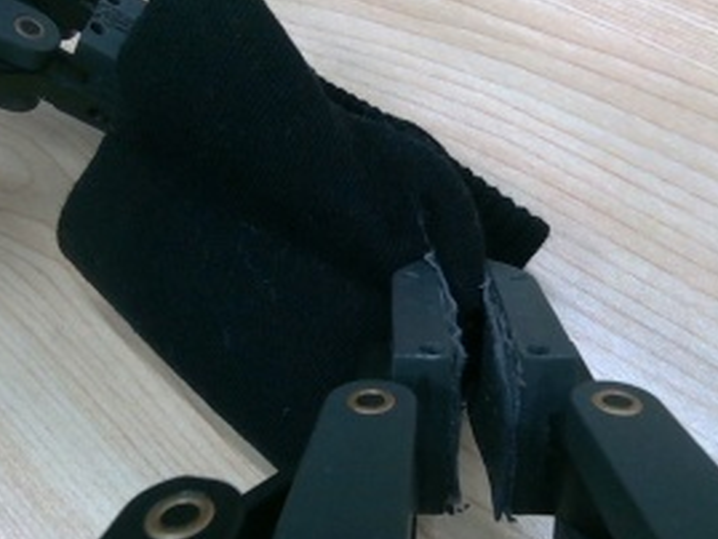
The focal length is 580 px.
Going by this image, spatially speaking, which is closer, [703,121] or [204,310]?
[204,310]

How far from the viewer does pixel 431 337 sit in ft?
0.256

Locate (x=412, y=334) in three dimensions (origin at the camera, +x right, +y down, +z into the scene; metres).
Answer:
(0.007, 0.009, 0.078)

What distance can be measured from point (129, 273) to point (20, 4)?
56mm

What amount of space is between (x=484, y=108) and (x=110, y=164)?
0.306 feet

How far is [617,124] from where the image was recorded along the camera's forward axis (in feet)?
0.475

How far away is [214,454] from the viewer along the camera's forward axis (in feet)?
0.418

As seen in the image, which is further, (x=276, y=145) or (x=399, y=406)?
(x=276, y=145)

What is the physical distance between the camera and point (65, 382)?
14.1cm

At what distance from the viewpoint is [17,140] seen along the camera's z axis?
177 millimetres

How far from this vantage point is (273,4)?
0.186 meters

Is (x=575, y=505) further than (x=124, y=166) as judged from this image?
No

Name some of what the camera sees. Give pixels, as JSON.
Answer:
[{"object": "black cloth", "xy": [270, 220]}]

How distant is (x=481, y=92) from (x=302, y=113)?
0.259 feet

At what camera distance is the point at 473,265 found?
97 mm

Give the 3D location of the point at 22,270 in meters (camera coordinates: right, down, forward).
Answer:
(-0.087, 0.000, 0.157)

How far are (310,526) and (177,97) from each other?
74 millimetres

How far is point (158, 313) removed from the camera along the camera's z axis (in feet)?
0.435
